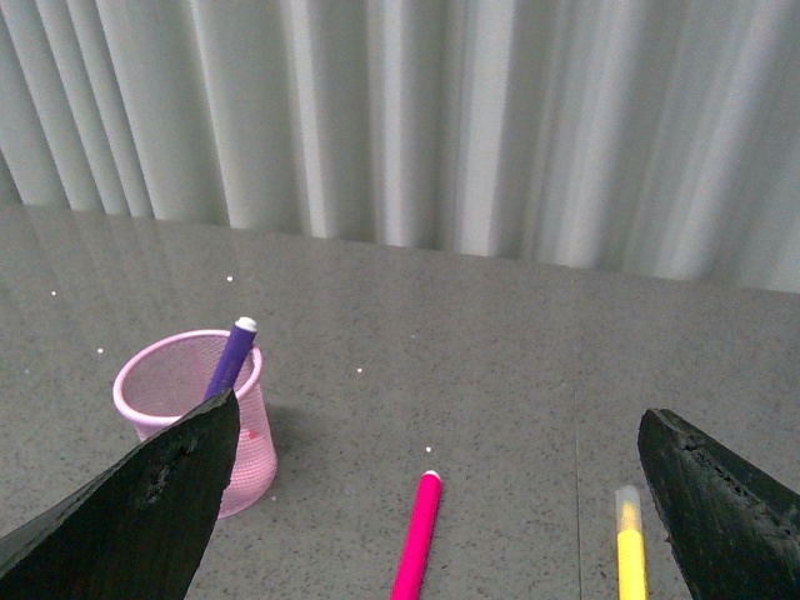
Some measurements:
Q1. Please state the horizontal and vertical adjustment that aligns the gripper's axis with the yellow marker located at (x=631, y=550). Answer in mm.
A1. Move 132 mm to the right and 208 mm down.

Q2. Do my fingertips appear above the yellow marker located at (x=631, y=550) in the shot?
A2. Yes.

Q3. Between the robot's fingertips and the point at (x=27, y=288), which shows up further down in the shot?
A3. In the shot, the robot's fingertips appear further down.

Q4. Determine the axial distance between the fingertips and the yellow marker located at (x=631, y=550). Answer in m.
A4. 0.109 m along the approach axis.

